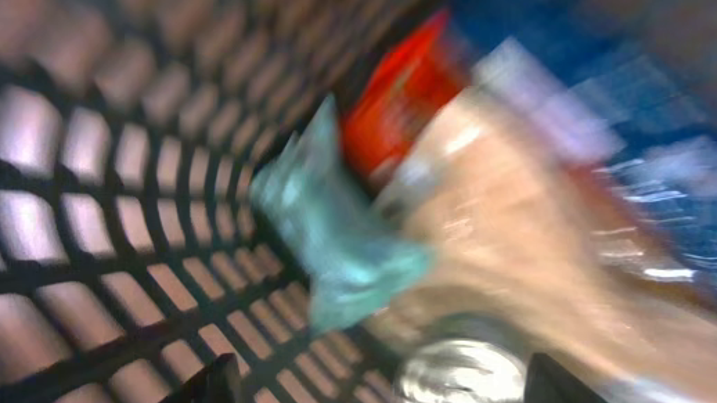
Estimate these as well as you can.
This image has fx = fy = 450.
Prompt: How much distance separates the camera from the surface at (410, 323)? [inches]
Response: about 10.4 in

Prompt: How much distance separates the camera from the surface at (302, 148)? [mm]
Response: about 279 mm

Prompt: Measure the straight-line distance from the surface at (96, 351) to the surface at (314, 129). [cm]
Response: about 17.0 cm

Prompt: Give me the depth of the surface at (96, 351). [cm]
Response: about 14.4 cm

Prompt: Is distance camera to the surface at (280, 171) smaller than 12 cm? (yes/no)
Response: no

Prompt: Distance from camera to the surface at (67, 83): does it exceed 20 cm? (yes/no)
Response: no

